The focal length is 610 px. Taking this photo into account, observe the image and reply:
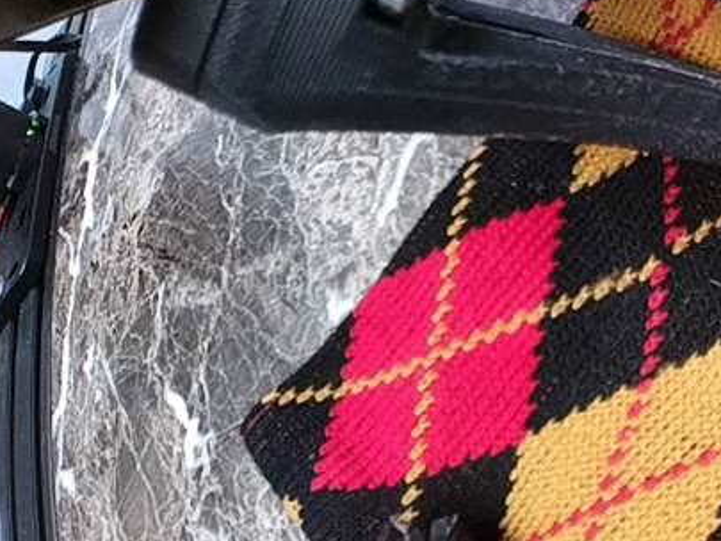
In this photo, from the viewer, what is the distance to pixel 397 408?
0.095 m

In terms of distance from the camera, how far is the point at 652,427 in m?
0.071

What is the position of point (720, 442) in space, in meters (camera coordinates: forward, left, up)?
(0.064, -0.045, -0.021)

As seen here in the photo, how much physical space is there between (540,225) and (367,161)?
0.058 metres

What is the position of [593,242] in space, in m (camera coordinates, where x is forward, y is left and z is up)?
(0.085, -0.034, 0.004)

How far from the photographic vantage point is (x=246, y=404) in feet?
0.449

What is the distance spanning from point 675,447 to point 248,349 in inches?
3.96

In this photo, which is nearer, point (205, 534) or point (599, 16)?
point (599, 16)

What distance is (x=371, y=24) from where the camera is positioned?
0.053 m

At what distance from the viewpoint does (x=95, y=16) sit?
387 mm

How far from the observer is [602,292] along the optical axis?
0.268 feet

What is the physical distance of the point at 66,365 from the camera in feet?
0.690

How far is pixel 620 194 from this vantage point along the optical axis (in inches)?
3.33

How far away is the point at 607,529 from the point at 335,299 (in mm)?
76

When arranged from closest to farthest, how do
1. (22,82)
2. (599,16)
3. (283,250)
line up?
(599,16)
(283,250)
(22,82)

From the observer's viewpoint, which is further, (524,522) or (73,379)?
(73,379)

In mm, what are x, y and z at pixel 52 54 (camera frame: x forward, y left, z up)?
(385, 222, 157)

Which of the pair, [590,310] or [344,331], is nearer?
[590,310]

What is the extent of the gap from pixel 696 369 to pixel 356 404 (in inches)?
2.14

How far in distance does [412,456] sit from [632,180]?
0.177 feet

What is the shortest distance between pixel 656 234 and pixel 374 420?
0.053m

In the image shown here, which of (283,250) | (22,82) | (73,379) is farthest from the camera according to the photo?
(22,82)

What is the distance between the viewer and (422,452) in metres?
0.090
